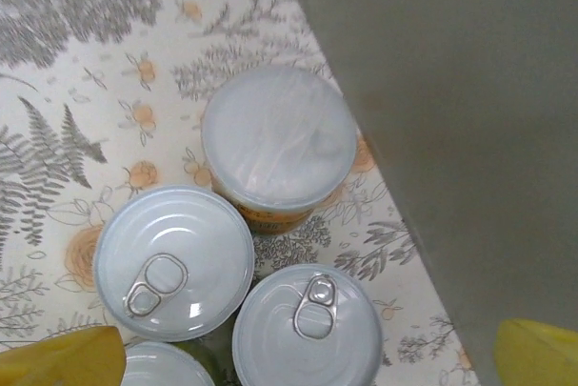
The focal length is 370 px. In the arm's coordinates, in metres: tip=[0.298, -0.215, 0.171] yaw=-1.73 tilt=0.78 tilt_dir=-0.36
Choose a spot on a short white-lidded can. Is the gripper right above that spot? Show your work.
Short white-lidded can: at (280, 129)
Where the gripper would land: (271, 334)
Offset right in the picture ≈ -0.001 m
Offset up in the picture ≈ 0.092 m
Picture right, in the arm's axes = (cos(yaw), sin(yaw)) = (cos(-1.73), sin(-1.73)) = (-0.159, -0.987)
Picture up, in the arm's axes = (-sin(yaw), cos(yaw)) = (0.987, -0.159)
Move = offset right × picture right + offset up × picture up = -0.001 × (-0.159, -0.987) + 0.092 × (0.987, -0.159) = (0.091, -0.014) m
Goal = tip + move = (0.298, -0.215) + (0.091, -0.014) = (0.389, -0.229) m
Distance to move = √(0.091² + (-0.014)²) = 0.092 m
Lined up (within 0.02 m)? 0.092 ≥ 0.02, so no
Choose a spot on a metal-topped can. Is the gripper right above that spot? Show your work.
Metal-topped can: at (308, 334)
Where the gripper would land: (271, 334)
Offset right in the picture ≈ 0.017 m
Offset up in the picture ≈ 0.000 m
Picture right, in the arm's axes = (cos(yaw), sin(yaw)) = (cos(-1.73), sin(-1.73)) = (-0.159, -0.987)
Picture up, in the arm's axes = (-sin(yaw), cos(yaw)) = (0.987, -0.159)
Move = offset right × picture right + offset up × picture up = 0.017 × (-0.159, -0.987) + 0.000 × (0.987, -0.159) = (-0.003, -0.017) m
Goal = tip + move = (0.298, -0.215) + (-0.003, -0.017) = (0.295, -0.232) m
Distance to move = √((-0.003)² + (-0.017)²) = 0.017 m
Lined up (within 0.02 m)? 0.017 < 0.02, so yes
